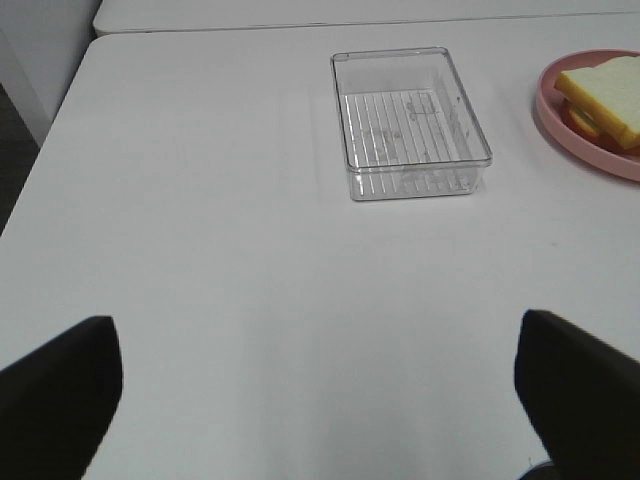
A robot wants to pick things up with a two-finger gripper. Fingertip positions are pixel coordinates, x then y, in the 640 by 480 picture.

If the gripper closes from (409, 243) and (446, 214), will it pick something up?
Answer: No

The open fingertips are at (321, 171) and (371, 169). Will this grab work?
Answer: No

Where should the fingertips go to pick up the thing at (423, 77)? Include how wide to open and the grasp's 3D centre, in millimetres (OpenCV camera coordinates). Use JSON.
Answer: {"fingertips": [[441, 139], [487, 133]], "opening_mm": 50, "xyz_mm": [151, -84, 510]}

